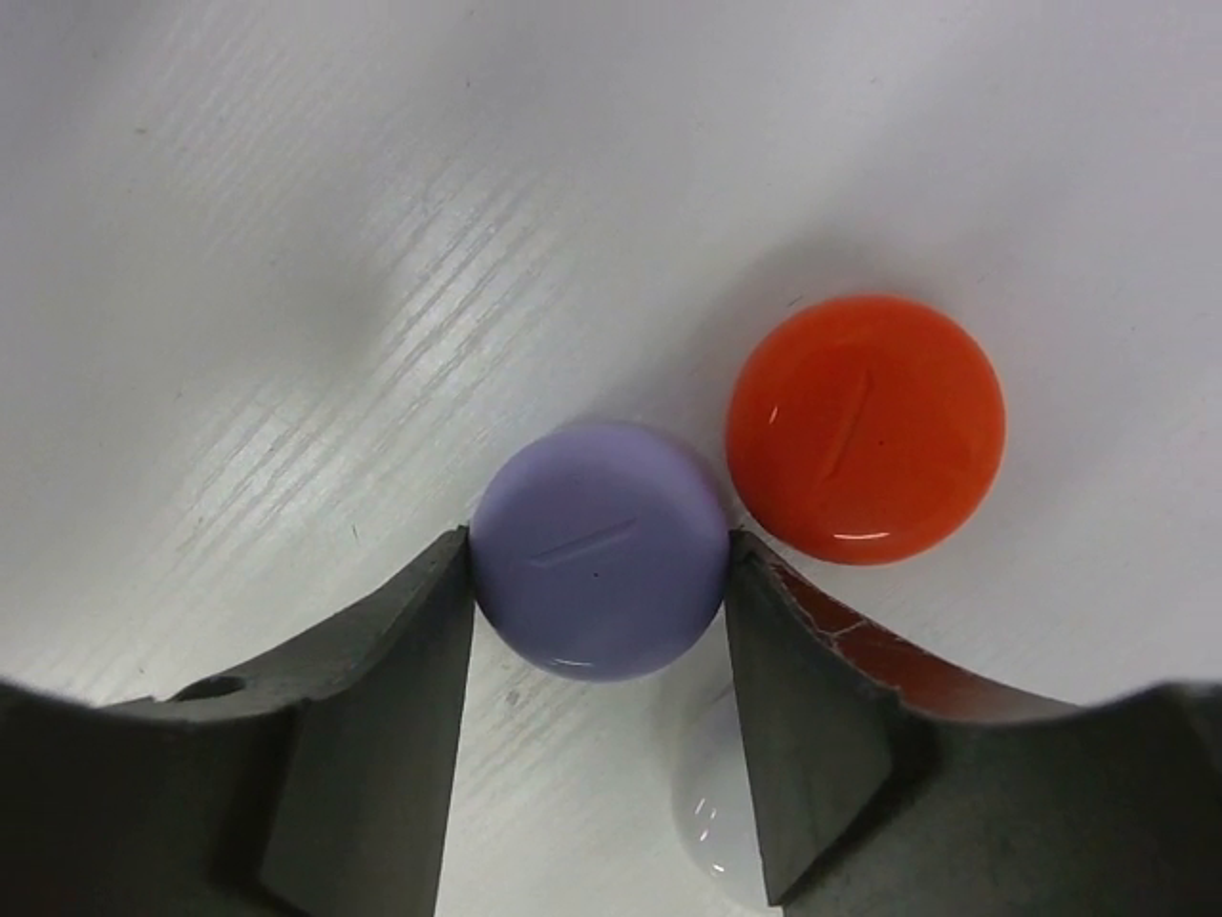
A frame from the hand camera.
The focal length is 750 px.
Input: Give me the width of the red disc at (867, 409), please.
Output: I'd put it at 47 millimetres.
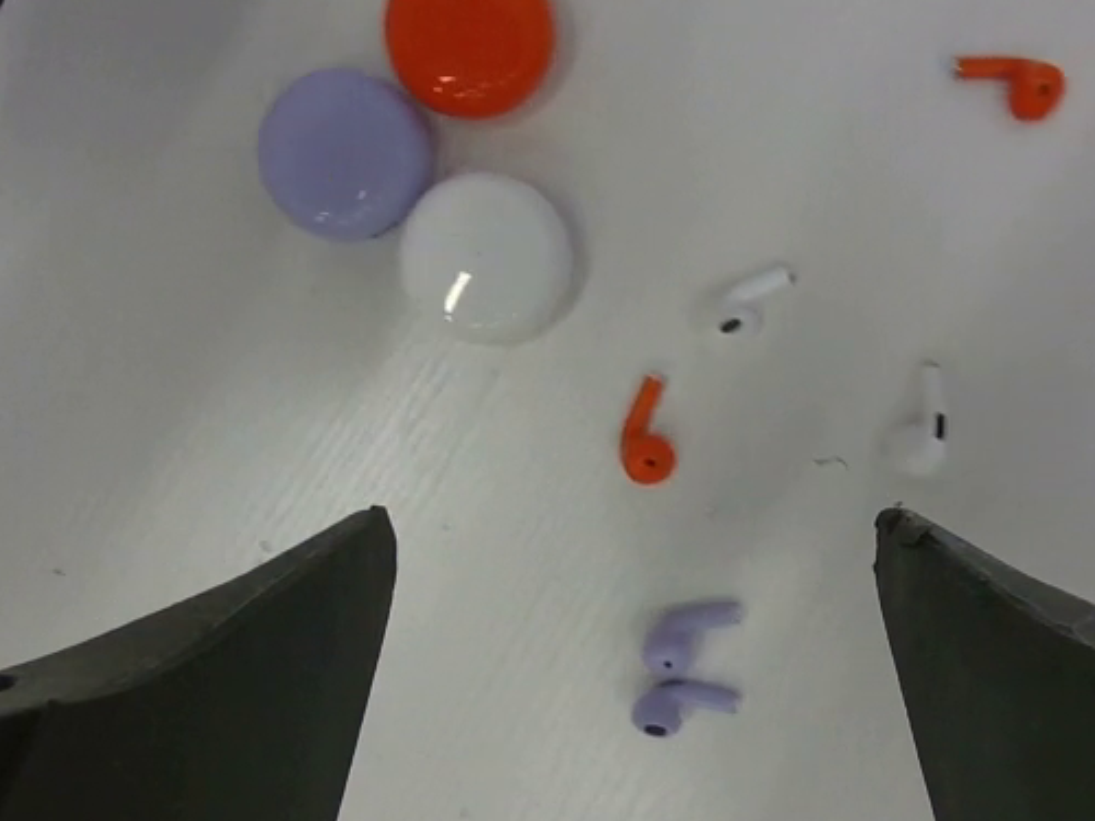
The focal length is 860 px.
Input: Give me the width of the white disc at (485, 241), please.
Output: I'd put it at 49 millimetres.
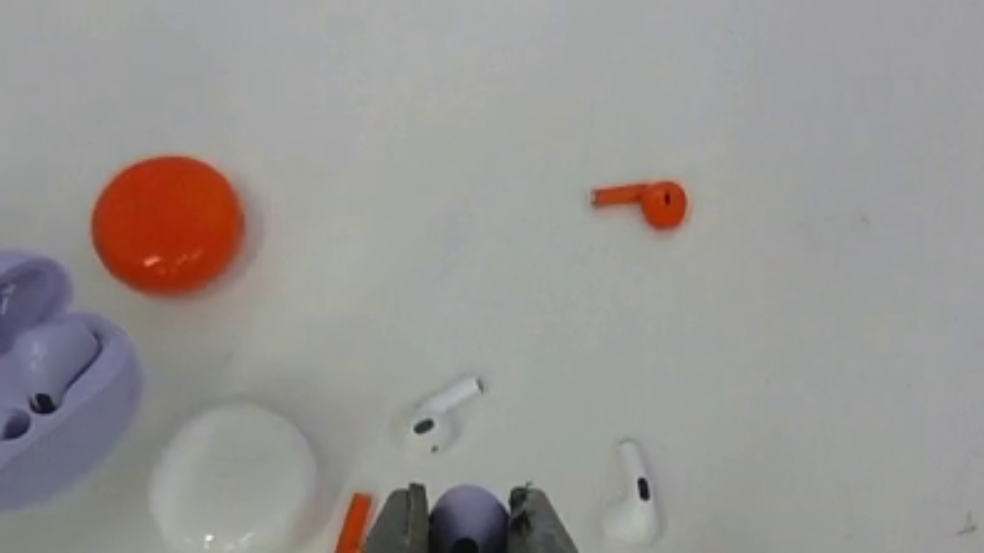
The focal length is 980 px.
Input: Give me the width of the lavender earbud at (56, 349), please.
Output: I'd put it at 14 millimetres.
